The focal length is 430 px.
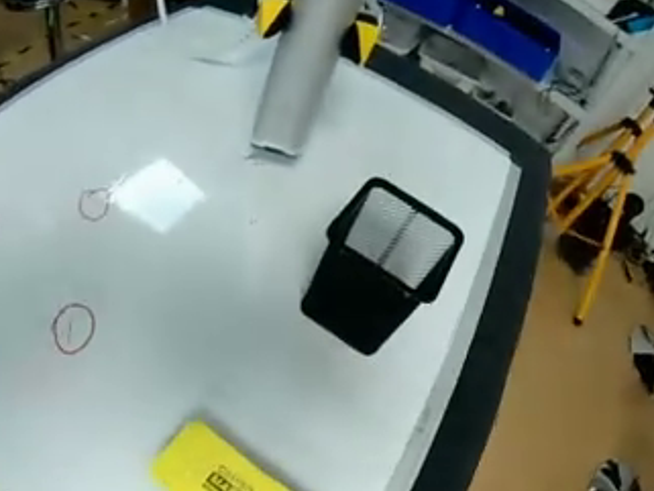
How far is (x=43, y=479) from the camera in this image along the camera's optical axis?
206mm

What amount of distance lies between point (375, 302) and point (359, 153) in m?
0.245

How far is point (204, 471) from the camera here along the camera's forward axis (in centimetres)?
22.3

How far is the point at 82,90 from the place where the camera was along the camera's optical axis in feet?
1.460

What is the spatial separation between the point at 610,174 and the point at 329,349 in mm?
1634

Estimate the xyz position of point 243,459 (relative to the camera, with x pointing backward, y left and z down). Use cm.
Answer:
(-23.3, 5.1, 12.8)

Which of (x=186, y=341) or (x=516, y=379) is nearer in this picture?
(x=186, y=341)

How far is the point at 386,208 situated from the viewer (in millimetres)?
315

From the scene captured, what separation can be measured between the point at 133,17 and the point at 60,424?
7.850 ft

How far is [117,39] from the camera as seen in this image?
0.532 metres

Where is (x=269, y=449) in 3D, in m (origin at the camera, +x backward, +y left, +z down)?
(-0.266, 0.039, 0.137)

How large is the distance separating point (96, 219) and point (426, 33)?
194.3 cm

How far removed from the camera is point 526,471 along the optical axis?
1118 mm

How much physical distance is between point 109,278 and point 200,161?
0.155 metres

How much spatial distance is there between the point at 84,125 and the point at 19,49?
2300mm

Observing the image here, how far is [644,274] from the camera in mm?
1996

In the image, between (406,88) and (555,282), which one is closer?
(406,88)

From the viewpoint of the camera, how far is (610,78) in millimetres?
1606

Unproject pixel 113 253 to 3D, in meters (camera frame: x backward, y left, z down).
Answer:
(-0.324, 0.175, 0.001)

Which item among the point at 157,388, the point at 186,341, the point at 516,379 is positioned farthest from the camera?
the point at 516,379

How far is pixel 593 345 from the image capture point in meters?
1.533

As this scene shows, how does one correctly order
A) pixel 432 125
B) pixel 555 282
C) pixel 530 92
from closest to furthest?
pixel 432 125, pixel 555 282, pixel 530 92

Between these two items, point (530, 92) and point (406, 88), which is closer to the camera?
point (406, 88)
